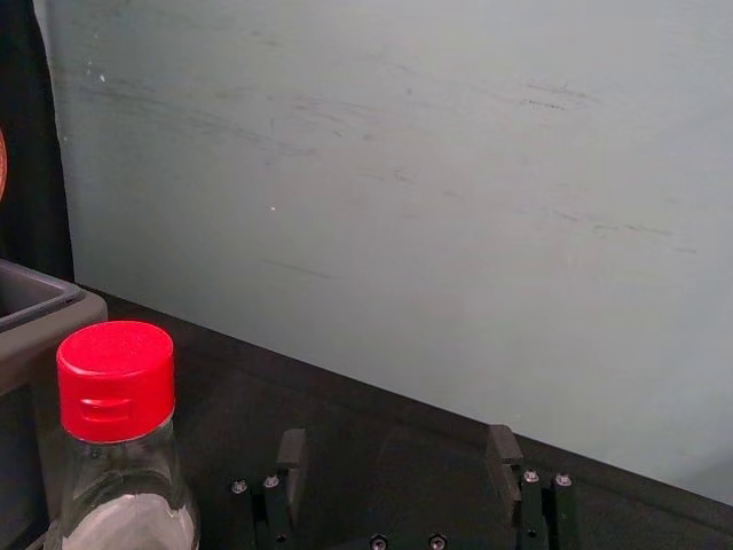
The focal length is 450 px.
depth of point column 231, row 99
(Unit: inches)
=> 26.5 inches
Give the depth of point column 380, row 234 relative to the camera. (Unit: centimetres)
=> 68.2 centimetres
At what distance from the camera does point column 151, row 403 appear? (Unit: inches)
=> 4.9 inches
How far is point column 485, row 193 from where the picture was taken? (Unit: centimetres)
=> 61.9 centimetres
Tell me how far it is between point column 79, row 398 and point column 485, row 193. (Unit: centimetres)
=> 57.5 centimetres
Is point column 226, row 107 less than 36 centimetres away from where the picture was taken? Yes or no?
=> no
